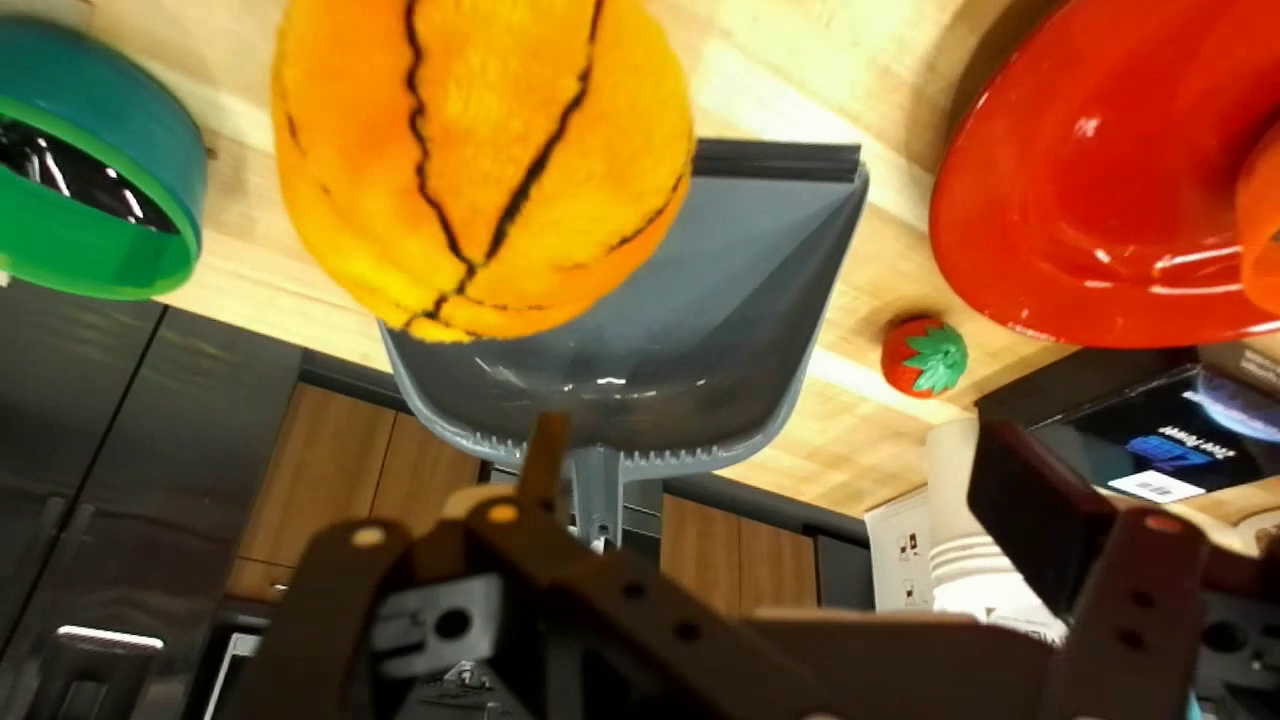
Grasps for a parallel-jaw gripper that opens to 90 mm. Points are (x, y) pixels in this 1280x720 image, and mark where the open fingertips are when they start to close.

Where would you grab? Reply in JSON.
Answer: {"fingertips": [[857, 370], [980, 313]]}

